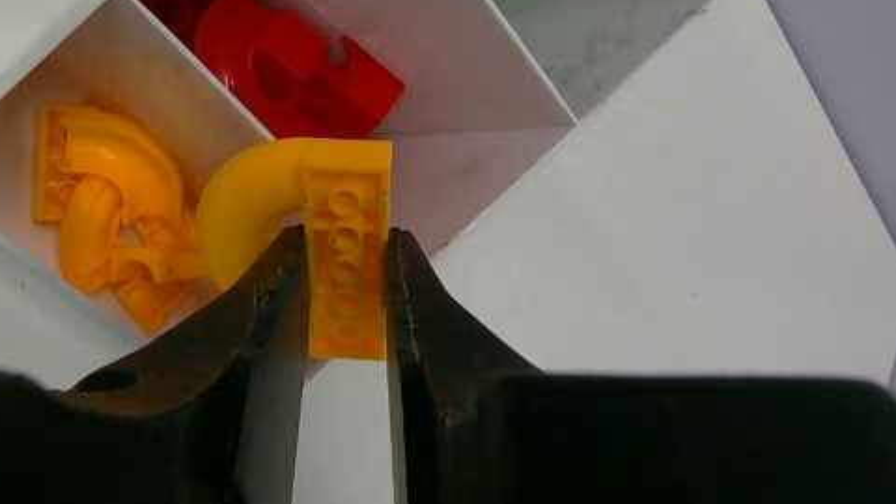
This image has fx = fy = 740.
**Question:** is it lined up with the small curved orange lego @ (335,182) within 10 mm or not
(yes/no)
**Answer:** No.

